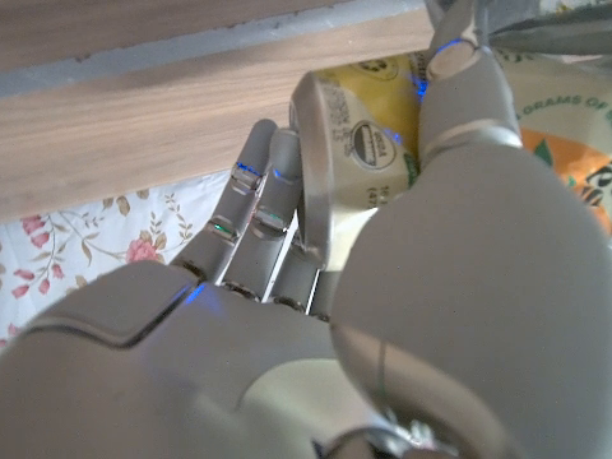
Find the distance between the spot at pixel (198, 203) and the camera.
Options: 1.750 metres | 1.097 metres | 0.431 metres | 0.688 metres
0.431 metres
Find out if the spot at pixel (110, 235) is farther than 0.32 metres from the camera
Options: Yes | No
Yes
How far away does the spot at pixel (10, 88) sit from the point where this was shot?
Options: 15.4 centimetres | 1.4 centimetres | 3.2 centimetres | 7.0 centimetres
15.4 centimetres
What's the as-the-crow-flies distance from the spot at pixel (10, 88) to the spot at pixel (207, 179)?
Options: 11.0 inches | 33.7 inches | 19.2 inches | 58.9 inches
11.0 inches
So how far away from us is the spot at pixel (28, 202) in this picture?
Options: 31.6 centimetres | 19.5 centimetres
31.6 centimetres
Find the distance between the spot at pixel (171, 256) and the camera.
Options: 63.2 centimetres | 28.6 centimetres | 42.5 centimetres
42.5 centimetres
